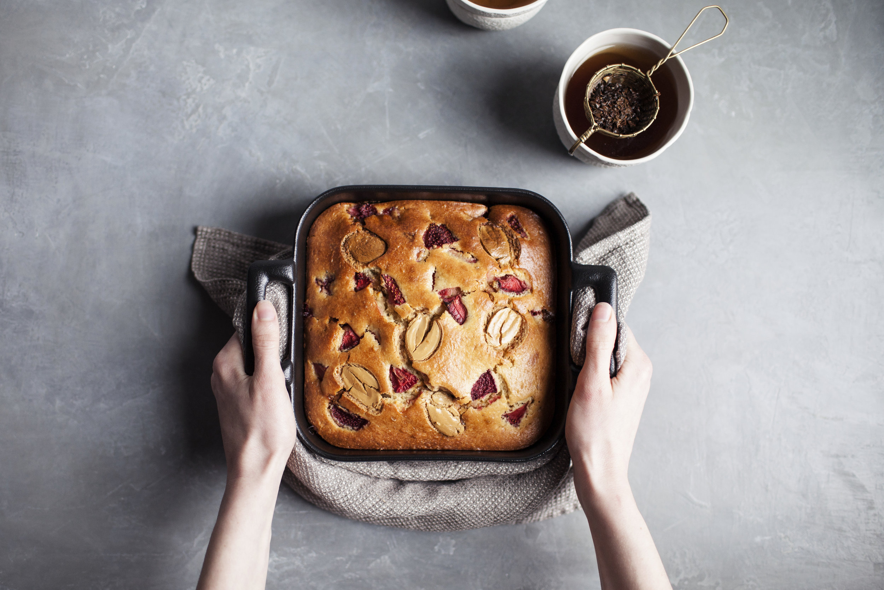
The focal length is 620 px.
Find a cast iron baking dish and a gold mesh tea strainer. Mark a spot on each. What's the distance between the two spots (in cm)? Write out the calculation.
Cast iron baking dish: at (467, 194), depth ≈ 47.0 cm
Gold mesh tea strainer: at (637, 86), depth ≈ 49.3 cm
Difference in the image plane ≈ 16.2 cm
Depth difference = 49.3 - 47.0 = 2.3 cm
Straight-line distance = sqrt(difference in the image plane^2 + depth difference^2) = sqrt(16.2^2 + 2.3^2) = 16.4 cm
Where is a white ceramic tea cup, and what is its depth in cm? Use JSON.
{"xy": [608, 44], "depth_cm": 49.9}
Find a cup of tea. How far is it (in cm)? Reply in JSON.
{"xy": [640, 58], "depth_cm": 50.4}
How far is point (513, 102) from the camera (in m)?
0.544
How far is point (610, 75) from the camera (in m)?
0.490
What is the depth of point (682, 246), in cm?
55.0
